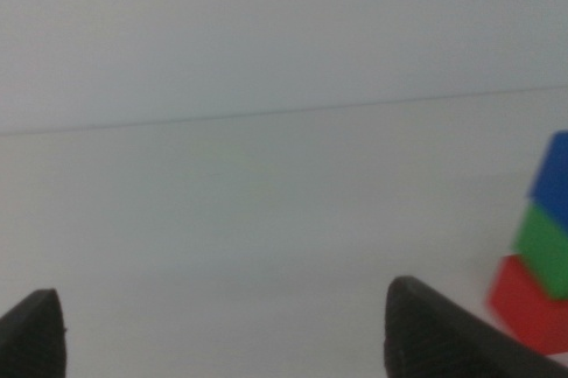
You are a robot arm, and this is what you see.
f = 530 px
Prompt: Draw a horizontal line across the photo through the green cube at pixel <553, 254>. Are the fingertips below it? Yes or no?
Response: Yes.

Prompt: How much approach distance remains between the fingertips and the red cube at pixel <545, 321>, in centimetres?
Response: Estimated 18.0cm.

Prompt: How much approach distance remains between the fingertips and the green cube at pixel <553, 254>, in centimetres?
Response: Estimated 18.8cm.

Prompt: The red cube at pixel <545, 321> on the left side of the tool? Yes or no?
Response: No

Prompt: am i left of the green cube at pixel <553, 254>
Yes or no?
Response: Yes

